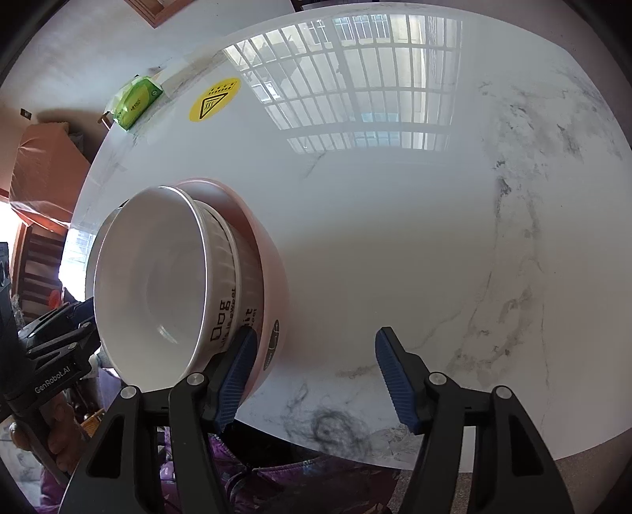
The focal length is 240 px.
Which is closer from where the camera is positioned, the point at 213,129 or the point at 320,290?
the point at 320,290

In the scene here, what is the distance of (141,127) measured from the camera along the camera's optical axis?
1.195ft

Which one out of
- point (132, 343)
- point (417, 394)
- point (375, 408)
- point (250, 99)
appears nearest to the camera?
point (417, 394)

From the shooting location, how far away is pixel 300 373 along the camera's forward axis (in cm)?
17.2

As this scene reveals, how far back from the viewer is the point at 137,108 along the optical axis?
1.203ft

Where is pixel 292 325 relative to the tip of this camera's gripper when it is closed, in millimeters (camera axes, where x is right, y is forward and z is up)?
(-18, 51, -6)

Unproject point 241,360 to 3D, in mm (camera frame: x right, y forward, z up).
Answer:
(-29, 89, -36)

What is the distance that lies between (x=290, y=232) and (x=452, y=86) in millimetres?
237

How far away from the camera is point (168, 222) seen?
13.8 cm

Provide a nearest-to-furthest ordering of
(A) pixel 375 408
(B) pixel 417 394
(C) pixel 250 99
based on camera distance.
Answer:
(B) pixel 417 394 → (A) pixel 375 408 → (C) pixel 250 99

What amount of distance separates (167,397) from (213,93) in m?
0.408

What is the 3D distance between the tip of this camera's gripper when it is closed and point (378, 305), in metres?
0.057

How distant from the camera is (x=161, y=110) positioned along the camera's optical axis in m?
0.348

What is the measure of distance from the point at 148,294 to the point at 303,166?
166mm

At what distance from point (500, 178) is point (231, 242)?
208 mm

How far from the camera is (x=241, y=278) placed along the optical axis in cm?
11.0

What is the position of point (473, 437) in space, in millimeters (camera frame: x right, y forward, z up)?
(120, 121, -127)

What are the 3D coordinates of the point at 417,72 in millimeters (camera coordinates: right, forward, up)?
(116, 190, 221)

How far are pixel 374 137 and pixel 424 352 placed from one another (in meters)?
0.180

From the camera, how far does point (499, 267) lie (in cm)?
14.1

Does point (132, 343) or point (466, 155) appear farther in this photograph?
point (466, 155)

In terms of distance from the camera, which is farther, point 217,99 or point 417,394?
point 217,99

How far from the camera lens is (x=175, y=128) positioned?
299mm

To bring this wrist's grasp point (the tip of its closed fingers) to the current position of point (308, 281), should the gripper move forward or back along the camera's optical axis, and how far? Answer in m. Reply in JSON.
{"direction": "forward", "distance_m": 0.054}

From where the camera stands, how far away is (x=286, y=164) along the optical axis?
211 mm

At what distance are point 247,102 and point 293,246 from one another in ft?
0.718

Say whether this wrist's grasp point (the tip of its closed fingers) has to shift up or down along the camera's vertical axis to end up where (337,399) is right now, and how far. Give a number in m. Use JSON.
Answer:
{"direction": "down", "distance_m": 0.059}
